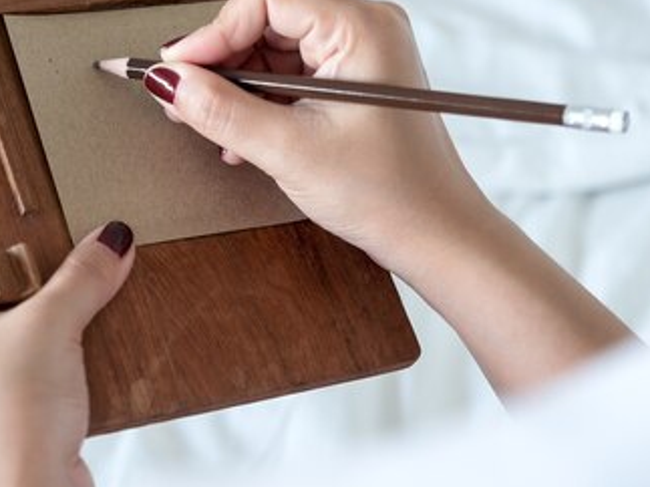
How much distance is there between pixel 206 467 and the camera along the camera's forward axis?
3.14 ft

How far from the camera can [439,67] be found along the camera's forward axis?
120cm

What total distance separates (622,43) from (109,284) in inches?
27.5

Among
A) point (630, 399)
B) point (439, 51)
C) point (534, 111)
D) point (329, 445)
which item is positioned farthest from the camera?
point (439, 51)

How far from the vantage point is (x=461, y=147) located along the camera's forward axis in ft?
3.76

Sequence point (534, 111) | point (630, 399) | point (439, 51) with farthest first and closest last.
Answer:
point (439, 51)
point (534, 111)
point (630, 399)

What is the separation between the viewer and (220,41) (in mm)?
733

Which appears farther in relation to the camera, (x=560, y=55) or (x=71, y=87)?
(x=560, y=55)

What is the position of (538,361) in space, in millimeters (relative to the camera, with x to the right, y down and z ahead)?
(98, 54, 711)

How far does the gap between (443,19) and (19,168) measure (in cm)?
60

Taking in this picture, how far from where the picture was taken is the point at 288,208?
2.48ft

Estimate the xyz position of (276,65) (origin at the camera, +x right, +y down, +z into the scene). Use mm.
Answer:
(-25, -91, 780)

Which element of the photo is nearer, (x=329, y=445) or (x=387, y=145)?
(x=387, y=145)

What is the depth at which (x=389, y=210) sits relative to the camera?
729mm

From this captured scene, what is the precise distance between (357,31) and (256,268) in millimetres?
124

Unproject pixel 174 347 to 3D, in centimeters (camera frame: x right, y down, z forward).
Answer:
(-7, 5, 69)

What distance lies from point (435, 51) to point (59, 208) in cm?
56

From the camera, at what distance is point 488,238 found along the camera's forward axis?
29.4 inches

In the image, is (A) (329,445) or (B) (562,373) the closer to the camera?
(B) (562,373)

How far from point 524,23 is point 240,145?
61cm

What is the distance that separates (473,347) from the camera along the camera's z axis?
0.73 meters

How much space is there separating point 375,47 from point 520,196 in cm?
42

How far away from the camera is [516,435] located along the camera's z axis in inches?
16.1
